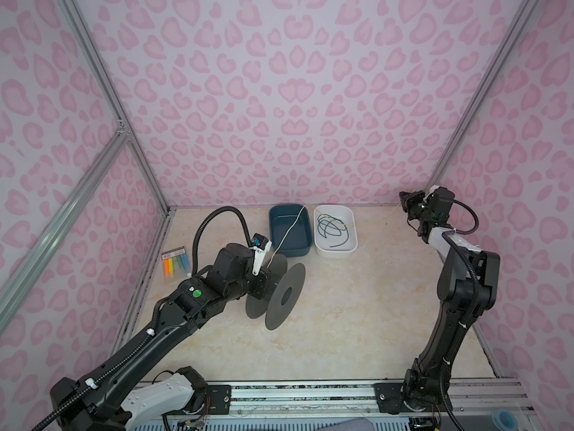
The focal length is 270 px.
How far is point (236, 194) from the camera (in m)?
1.217
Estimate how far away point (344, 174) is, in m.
1.139
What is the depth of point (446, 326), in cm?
60.6
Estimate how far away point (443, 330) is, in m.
0.612
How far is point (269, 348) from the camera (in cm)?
84.1
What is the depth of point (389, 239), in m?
1.124
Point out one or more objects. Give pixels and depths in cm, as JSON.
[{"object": "right aluminium frame strut", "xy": [443, 166], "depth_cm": 107.8}, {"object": "dark green cable", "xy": [346, 227], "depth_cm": 115.0}, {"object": "white plastic tray", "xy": [335, 233], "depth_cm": 112.0}]
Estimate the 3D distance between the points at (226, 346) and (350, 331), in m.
0.400
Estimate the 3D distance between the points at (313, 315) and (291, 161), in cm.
60.0
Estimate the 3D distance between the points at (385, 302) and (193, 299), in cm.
70.8
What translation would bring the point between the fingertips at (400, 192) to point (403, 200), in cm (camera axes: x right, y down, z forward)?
-2.8, 3.8, -8.8
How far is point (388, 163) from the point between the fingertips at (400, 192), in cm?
16.7
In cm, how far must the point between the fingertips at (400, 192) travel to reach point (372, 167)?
17.7
